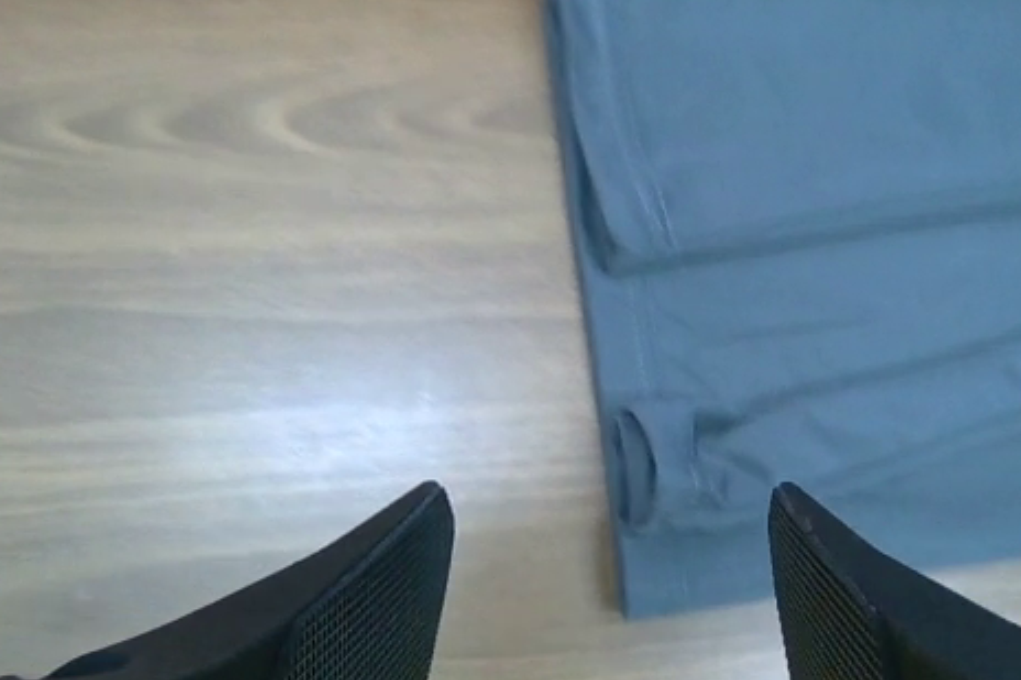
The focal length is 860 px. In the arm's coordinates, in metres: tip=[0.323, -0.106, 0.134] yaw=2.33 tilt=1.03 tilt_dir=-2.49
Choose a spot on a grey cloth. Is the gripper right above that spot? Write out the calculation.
Grey cloth: pixel (956, 240)
Spot straight below the gripper: (552, 514)
Offset right in the image: about 0.138 m
Offset up in the image: about 0.093 m
Image right, in the arm's axes = (cos(yaw), sin(yaw)) = (cos(2.33), sin(2.33)) = (-0.688, 0.725)
Image up, in the arm's axes = (-sin(yaw), cos(yaw)) = (-0.725, -0.688)
Move = offset right * image right + offset up * image up = 0.138 * (-0.688, 0.725) + 0.093 * (-0.725, -0.688) = (-0.162, 0.036) m
Goal = tip + move = (0.323, -0.106) + (-0.162, 0.036) = (0.161, -0.070) m
Distance to move = sqrt((-0.162)^2 + 0.036^2) = 0.166 m
Lined up (within 0.02 m)? 0.166 >= 0.02, so no
